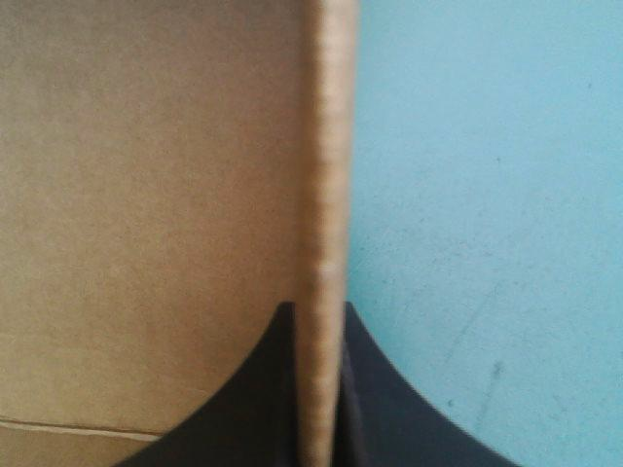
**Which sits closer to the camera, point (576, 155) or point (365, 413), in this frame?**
Point (365, 413).

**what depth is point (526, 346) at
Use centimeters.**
32.4 cm.

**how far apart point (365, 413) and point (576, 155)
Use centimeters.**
33.6 cm.

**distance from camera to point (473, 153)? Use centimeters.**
35.2 cm.

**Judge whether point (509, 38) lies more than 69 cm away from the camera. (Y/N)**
N.

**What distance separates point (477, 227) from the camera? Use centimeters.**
34.2 cm.

